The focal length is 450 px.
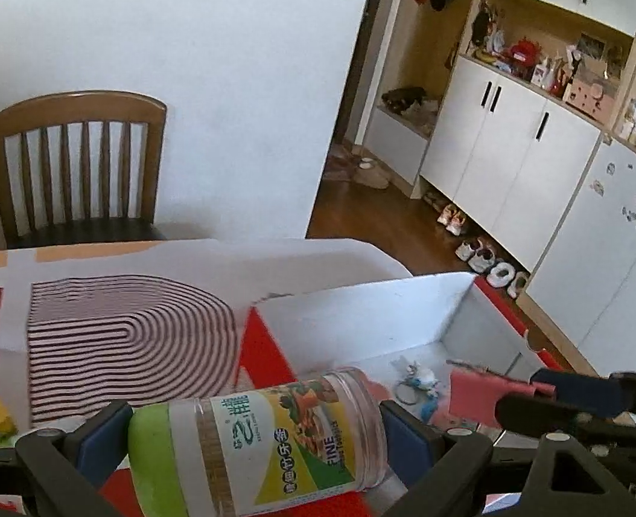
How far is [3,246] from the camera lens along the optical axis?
3.406ft

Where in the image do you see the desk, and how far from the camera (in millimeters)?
[168, 270], 521 millimeters

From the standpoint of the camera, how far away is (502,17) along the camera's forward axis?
2.208 meters

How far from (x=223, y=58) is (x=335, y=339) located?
89.8 cm

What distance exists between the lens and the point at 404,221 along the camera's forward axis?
2.594m

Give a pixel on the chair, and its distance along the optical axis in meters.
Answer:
[78,162], 1.029 meters

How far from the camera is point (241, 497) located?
0.116 m

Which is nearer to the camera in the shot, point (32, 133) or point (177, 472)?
point (177, 472)

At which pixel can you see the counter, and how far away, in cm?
[138,264], 51.7 cm

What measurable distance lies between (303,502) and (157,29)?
3.591 feet

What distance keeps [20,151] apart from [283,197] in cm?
80.1

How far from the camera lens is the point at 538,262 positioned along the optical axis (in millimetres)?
2010

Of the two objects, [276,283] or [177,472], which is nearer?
[177,472]

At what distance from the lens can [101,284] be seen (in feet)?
1.540

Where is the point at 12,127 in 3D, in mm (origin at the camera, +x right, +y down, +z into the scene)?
(-678, -318, 827)

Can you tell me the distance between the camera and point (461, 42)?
7.428 feet

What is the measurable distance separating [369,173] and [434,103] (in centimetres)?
65.5

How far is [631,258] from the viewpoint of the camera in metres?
1.567

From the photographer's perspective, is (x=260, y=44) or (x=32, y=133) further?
(x=260, y=44)

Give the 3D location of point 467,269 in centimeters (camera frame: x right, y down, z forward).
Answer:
(79.2, 4.7, 230.4)

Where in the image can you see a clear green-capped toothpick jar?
(259,449)

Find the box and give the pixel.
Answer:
(379, 313)
